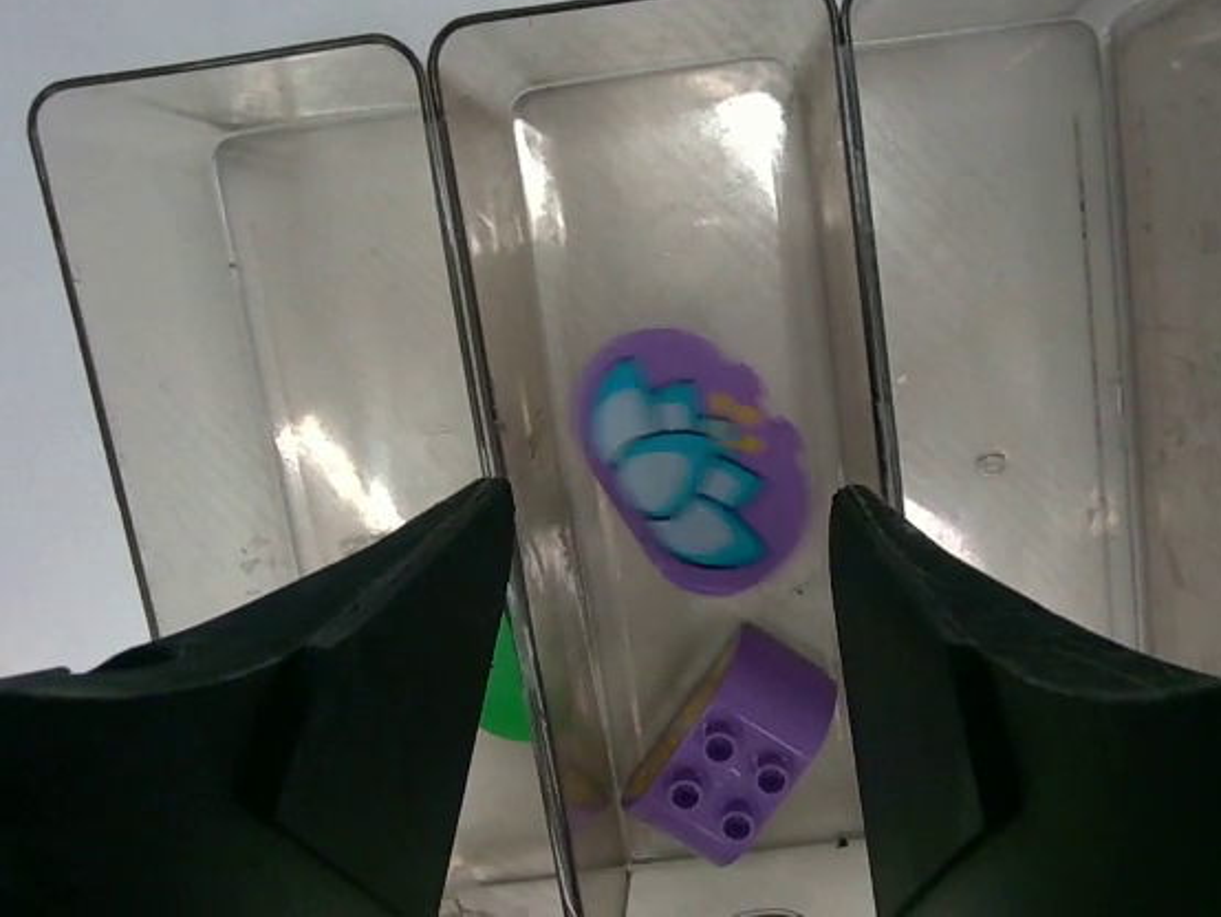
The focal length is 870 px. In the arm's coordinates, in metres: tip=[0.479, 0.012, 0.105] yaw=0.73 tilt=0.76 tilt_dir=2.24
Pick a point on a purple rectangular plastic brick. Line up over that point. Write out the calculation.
Purple rectangular plastic brick: at (746, 735)
Going straight down, the gripper lands at: (662, 448)
Gap right in the image ≈ 0.021 m
Gap up in the image ≈ -0.076 m
Image right, in the arm's axes = (cos(yaw), sin(yaw)) = (cos(0.73), sin(0.73)) = (0.745, 0.667)
Image up, in the arm's axes = (-sin(yaw), cos(yaw)) = (-0.667, 0.745)
Move = gap right × image right + gap up × image up = 0.021 × (0.745, 0.667) + (-0.076) × (-0.667, 0.745) = (0.066, -0.043) m
Target = tip + move = (0.479, 0.012) + (0.066, -0.043) = (0.545, -0.031) m
Distance to move = √(0.066² + (-0.043)²) = 0.079 m
Lined up already (within 0.02 m)? 0.079 ≥ 0.02, so no
